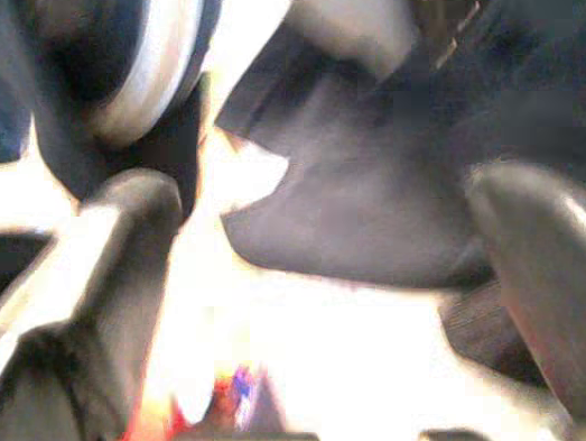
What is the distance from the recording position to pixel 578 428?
2.83 inches

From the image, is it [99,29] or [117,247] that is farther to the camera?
[99,29]

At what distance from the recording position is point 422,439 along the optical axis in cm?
6.5

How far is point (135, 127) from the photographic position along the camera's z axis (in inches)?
14.92

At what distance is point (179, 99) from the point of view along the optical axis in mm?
361

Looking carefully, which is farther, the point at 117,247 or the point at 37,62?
the point at 37,62

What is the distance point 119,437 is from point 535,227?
8.0 cm

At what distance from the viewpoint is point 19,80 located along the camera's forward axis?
0.293 meters

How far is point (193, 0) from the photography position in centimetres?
29.2

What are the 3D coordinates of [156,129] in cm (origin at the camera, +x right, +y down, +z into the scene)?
(-11.9, -7.9, 38.9)

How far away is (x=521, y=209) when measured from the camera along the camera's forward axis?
8.5 centimetres

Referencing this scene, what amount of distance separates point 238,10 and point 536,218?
0.917 feet

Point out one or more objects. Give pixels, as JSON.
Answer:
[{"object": "garment", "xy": [374, 204]}]

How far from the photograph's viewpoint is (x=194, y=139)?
40.7 centimetres

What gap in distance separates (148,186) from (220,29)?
0.268 m

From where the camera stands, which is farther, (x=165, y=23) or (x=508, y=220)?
(x=165, y=23)

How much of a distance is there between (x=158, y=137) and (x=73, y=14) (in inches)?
4.61

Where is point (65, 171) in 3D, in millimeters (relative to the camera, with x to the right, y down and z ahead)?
(-172, -37, 337)
